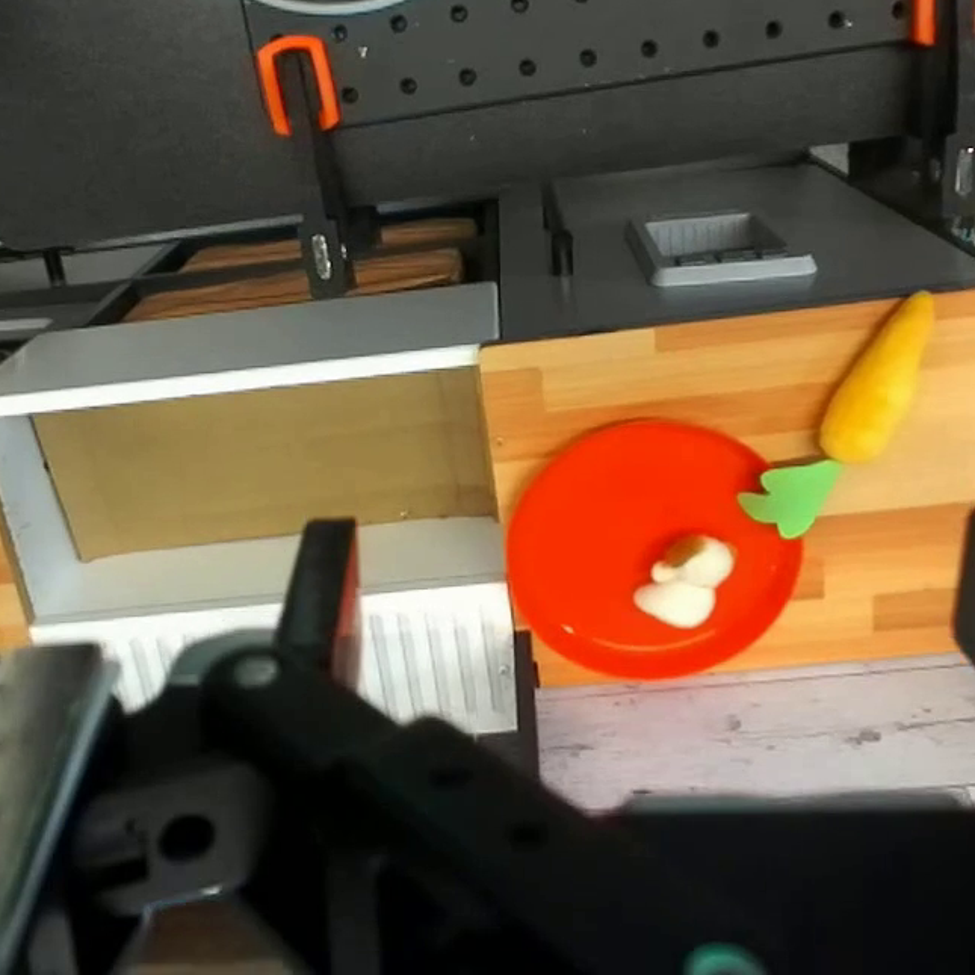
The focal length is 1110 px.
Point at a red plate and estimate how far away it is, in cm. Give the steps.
Pixel: (640, 485)
Opposite edges: (515, 610), (740, 510)
Size in pixels = sqrt((740 - 515)^2 + (610 - 510)^2) = 246 px
Actual size: about 15.8 cm
Depth = focal length * actual size / size in pixels = 1110 * 15.8 / 246 = 71.3 cm
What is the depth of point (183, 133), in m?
0.503
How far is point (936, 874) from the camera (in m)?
0.086
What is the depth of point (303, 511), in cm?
82.3
